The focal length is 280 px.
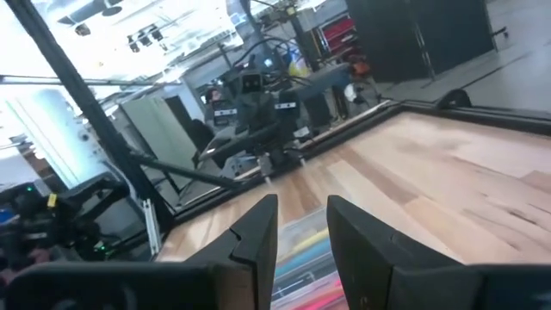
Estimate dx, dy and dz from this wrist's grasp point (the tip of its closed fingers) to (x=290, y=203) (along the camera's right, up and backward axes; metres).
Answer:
(0.017, -0.077, -0.470)

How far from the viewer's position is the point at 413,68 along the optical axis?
4.135m

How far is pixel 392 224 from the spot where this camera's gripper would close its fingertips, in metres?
0.316

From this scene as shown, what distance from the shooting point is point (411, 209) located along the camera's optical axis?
1.278 ft

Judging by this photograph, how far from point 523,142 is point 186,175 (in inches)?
27.82

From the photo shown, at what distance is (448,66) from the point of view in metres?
3.891

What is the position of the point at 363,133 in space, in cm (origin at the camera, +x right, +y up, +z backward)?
(23.4, 6.6, -75.8)

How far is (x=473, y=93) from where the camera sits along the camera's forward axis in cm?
296.3

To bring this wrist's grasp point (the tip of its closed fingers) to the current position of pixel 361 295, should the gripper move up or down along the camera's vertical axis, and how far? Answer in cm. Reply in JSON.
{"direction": "down", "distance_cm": 1.9}

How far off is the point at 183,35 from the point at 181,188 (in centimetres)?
249.6

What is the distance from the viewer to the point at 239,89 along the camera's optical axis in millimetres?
605

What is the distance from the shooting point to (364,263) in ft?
0.235

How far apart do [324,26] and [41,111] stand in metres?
4.325

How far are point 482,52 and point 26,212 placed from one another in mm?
4942

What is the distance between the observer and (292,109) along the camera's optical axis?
2.021 feet

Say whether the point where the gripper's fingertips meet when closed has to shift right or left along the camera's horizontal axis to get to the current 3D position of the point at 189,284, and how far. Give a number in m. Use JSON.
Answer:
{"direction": "left", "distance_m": 0.022}

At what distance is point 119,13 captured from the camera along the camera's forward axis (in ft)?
14.202

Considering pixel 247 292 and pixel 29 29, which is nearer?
pixel 247 292

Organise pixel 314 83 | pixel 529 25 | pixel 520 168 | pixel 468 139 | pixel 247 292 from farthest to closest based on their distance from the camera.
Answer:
pixel 529 25
pixel 314 83
pixel 468 139
pixel 520 168
pixel 247 292

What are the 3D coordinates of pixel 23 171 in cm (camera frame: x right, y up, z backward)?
(-301.5, -16.9, -329.8)

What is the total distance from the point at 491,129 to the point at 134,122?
4832 mm

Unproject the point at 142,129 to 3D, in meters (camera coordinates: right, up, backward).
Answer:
(-2.176, 0.451, -4.509)

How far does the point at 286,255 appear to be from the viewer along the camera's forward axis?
0.428m

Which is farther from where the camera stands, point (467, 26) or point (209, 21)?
point (209, 21)

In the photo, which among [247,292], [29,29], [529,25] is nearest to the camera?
[247,292]

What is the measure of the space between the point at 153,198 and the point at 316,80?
83.8 cm

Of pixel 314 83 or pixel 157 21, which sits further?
pixel 157 21
